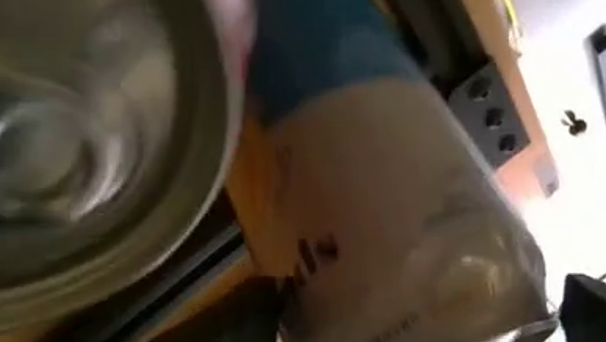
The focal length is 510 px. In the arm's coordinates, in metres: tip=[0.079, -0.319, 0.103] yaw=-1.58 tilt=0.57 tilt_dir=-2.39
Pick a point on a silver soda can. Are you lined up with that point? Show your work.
Silver soda can: pixel (403, 265)
Going straight down, the gripper lands at: (418, 306)
Error right in the image ≈ -0.004 m
Error up in the image ≈ 0.014 m
Image right, in the arm's axes = (cos(yaw), sin(yaw)) = (cos(-1.58), sin(-1.58)) = (-0.009, -1.000)
Image up, in the arm's axes = (-sin(yaw), cos(yaw)) = (1.000, -0.009)
Move = error right × image right + error up × image up = -0.004 × (-0.009, -1.000) + 0.014 × (1.000, -0.009) = (0.014, 0.004) m
Target = tip + move = (0.079, -0.319) + (0.014, 0.004) = (0.093, -0.315) m
Length of the move = √(0.014² + 0.004²) = 0.015 m
Lined up (within 0.02 m)? 0.015 < 0.02, so yes
